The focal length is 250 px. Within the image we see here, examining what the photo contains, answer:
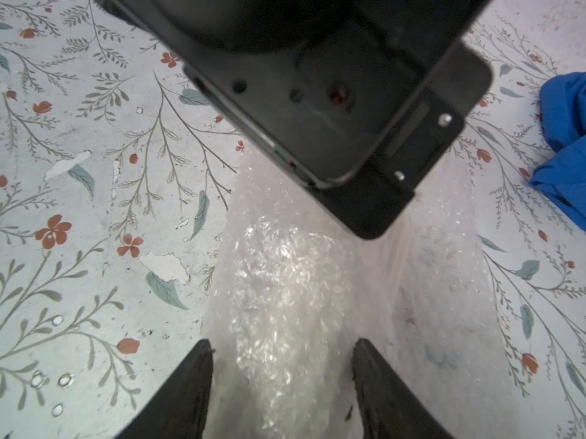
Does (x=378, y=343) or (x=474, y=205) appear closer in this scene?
(x=378, y=343)

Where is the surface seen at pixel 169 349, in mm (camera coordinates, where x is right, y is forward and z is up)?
(-70, 137, -69)

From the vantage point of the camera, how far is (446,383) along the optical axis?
0.160 meters

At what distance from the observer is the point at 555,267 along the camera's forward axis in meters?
0.211

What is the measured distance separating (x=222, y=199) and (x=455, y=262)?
0.182 meters

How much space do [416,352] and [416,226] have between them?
0.281 feet

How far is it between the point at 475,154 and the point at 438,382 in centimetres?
19.5

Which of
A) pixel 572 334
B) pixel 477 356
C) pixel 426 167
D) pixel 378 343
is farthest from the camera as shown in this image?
pixel 572 334

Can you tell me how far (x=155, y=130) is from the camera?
18.8 centimetres

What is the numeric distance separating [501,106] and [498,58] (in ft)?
0.280

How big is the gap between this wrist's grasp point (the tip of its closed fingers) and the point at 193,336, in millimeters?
73

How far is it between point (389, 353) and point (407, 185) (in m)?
0.125

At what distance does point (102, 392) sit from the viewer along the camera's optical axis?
12.5 cm

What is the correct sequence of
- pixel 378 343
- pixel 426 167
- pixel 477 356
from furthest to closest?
pixel 477 356, pixel 378 343, pixel 426 167

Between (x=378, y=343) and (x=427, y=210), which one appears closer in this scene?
(x=378, y=343)

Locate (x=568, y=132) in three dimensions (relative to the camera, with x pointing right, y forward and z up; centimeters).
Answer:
(27.1, 25.2, 8.0)

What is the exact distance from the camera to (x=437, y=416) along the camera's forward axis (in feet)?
0.500

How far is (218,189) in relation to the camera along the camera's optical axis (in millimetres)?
179

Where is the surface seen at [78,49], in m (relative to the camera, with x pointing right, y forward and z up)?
(-0.186, 0.202, 0.137)

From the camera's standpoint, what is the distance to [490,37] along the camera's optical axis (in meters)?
0.335

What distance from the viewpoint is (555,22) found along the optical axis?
357mm

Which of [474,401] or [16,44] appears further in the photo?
[16,44]

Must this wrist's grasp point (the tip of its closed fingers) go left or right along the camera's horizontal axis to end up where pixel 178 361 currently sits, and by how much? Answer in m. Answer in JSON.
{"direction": "left", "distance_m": 0.061}

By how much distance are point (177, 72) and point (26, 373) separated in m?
0.219

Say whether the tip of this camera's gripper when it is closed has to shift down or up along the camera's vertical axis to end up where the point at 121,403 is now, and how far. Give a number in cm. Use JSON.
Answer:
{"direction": "down", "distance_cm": 4.0}

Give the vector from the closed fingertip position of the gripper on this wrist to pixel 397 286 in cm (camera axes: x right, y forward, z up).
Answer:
(7.6, 8.1, 0.6)

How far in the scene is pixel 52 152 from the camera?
0.165 metres
